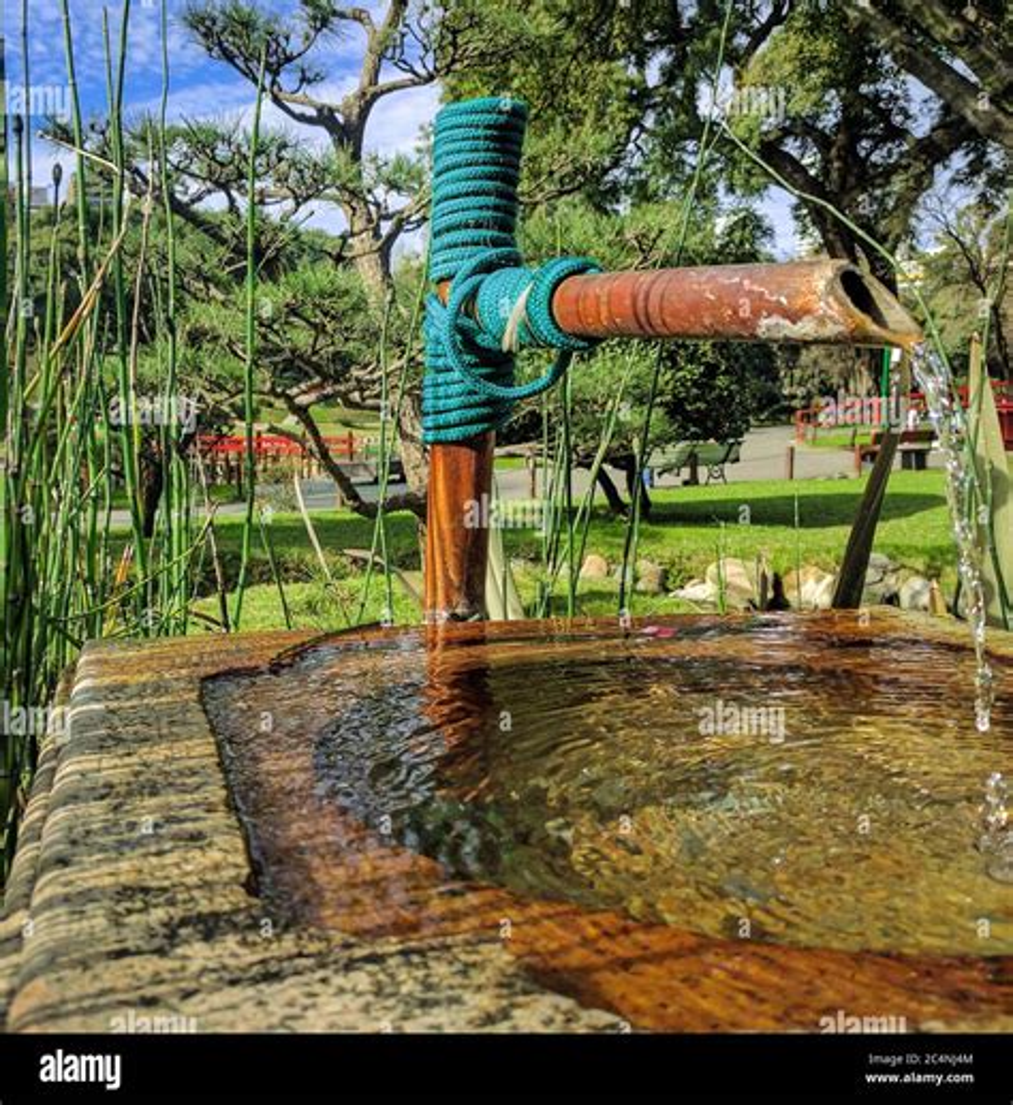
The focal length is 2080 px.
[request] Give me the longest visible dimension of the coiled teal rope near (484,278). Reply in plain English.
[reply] Estimated 0.8 feet.
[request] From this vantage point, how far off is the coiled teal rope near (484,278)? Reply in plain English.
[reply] Roughly 4.9 feet.
